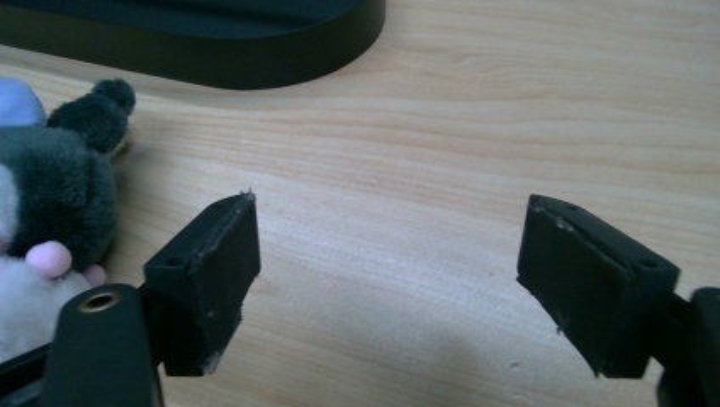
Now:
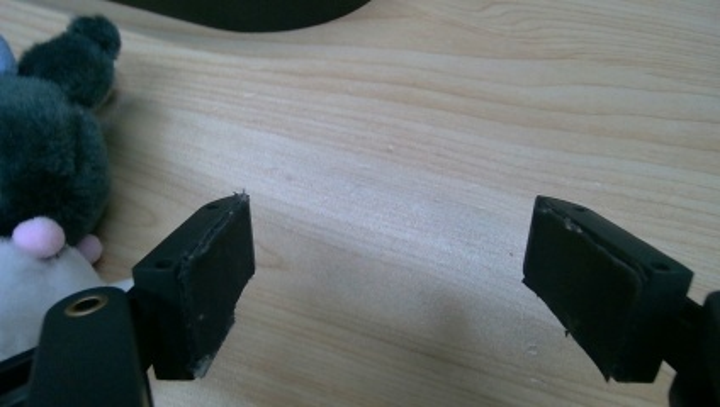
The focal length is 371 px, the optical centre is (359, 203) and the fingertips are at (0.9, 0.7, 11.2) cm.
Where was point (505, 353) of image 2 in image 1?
[488, 370]
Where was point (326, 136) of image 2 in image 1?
[315, 174]
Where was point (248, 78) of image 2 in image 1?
[246, 128]
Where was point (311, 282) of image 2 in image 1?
[298, 305]
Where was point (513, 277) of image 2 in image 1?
[493, 296]
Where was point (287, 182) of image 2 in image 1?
[278, 215]
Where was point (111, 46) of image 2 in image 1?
[126, 103]
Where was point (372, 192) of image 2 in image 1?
[356, 221]
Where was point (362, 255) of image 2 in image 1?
[347, 279]
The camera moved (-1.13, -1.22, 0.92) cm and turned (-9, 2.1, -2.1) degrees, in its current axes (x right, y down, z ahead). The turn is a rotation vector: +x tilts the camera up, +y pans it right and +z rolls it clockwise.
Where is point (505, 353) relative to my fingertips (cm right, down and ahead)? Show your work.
In image 1: (488, 370)
Lens distortion: small
With the camera's turn undone = (488, 370) rotated by (9, -2.1, 2.1) degrees = (462, 307)
Disparity in y = 307 − 353 = -46 px
Pixels from centre = 307 − 203 = 104 px
Depth = (focal length × move down − pixels from centre × move ahead) ÷ disparity = (371 × (-1.22) − 104 × 0.92) ÷ (-46) = (-452.62 − 95.68) ÷ (-46) = -548.3 ÷ (-46) = 11.9 cm
Right of the camera = (x − centre x) × depth ÷ focal length = (505 − 359) × 11.9 ÷ 371 = 4.7 cm
Down from the camera = (y − centre y) × depth ÷ focal length = (353 − 203) × 11.9 ÷ 371 = 4.8 cm
From the fingertips = (right, down, depth) − fingertips = (4.7, 4.8, 11.9) − (0.9, 0.7, 11.2) = (3.8, 4.1, 0.7) cm
Between the fingers? no
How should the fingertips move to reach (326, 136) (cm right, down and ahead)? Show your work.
In image 1: (315, 174)
Lens distortion: small
With the camera's turn undone = (315, 174) rotated by (9, -2.1, 2.1) degrees = (302, 112)
Disparity in x = 302 − 326 = -24 px
Pixels from centre = 302 − 359 = -57 px
Depth = (focal length × move right − pixels from centre × move ahead) ÷ disparity = (371 × (-1.13) − (-57) × 0.92) ÷ (-24) = (-419.23 − (-52.44)) ÷ (-24) = -366.79 ÷ (-24) = 15.3 cm
Right of the camera = (x − centre x) × depth ÷ focal length = (326 − 359) × 15.3 ÷ 371 = -1.4 cm
Down from the camera = (y − centre y) × depth ÷ focal length = (136 − 203) × 15.3 ÷ 371 = -2.8 cm
From the fingertips = (right, down, depth) − fingertips = (-1.4, -2.8, 15.3) − (0.9, 0.7, 11.2) = (-2.3, -3.5, 4.1) cm
Between the fingers? no
